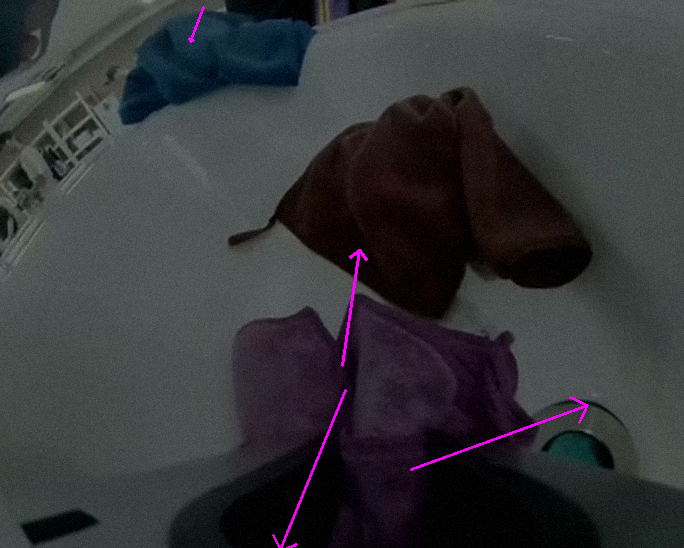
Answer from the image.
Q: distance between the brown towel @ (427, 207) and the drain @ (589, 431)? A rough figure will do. 136 mm.
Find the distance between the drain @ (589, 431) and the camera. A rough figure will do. 96 mm.
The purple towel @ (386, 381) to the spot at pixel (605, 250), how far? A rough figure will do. 114 mm.
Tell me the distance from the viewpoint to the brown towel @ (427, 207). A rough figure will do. 143 mm.
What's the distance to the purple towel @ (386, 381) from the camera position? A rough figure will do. 96 mm.
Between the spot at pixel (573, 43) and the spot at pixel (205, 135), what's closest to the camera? The spot at pixel (573, 43).
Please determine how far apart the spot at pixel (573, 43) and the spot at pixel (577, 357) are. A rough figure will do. 144 mm.
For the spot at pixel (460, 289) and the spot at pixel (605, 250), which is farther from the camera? The spot at pixel (460, 289).
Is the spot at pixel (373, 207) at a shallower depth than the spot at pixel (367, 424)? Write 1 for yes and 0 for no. 0
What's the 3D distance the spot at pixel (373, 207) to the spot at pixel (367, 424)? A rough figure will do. 110 mm.
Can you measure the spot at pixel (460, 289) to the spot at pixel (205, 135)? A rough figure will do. 192 mm.
